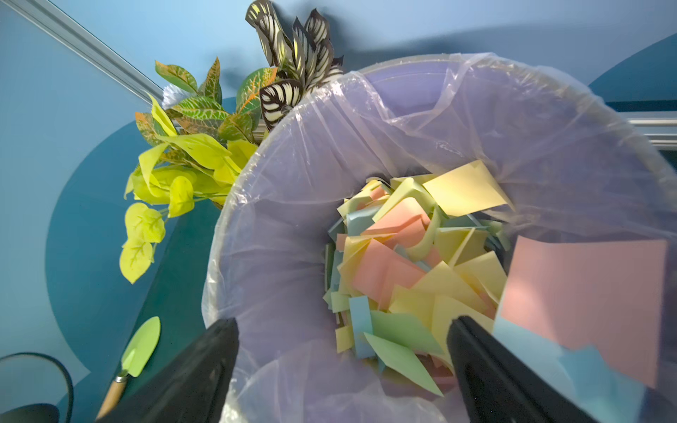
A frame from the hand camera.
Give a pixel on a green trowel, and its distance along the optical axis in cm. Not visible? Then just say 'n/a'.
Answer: (x=141, y=346), 50 centimeters
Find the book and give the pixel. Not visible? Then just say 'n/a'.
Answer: n/a
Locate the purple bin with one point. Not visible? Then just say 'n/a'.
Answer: (x=293, y=184)
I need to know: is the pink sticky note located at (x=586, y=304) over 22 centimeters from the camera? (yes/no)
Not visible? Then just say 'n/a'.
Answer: no
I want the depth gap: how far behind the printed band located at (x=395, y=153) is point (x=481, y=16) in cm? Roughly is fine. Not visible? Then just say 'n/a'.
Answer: n/a
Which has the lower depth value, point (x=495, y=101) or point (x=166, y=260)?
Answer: point (x=495, y=101)
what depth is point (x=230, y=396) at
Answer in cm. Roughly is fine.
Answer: about 12 centimeters
